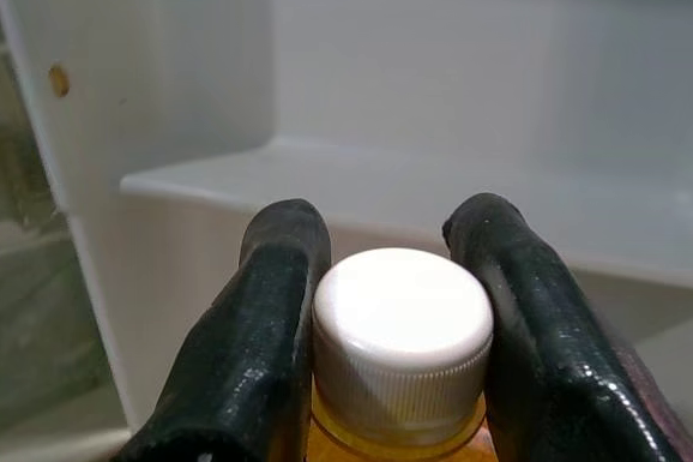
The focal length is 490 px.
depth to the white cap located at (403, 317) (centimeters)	7
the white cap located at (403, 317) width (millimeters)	24
